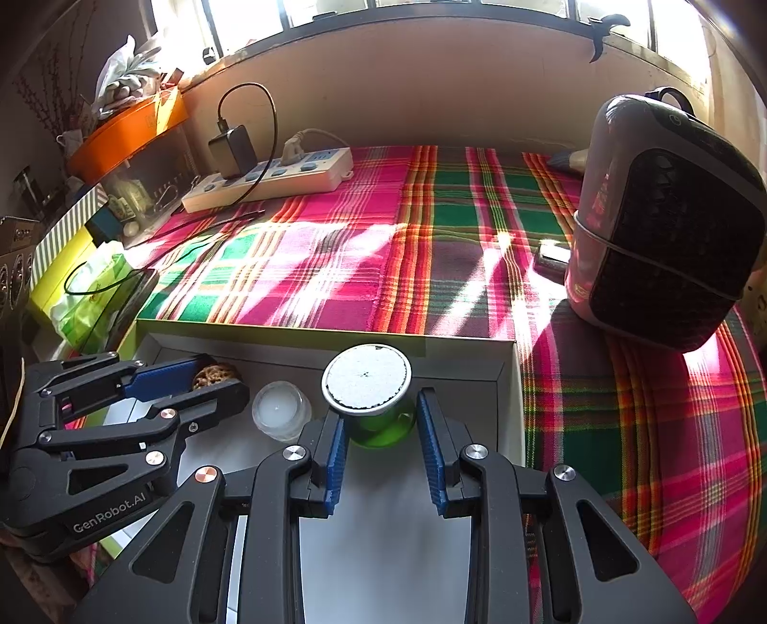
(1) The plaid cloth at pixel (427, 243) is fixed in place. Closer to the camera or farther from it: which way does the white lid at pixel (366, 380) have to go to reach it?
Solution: Farther.
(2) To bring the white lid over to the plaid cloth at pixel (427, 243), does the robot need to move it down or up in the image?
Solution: Up.
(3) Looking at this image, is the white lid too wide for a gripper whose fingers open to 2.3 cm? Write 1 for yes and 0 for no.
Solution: 1
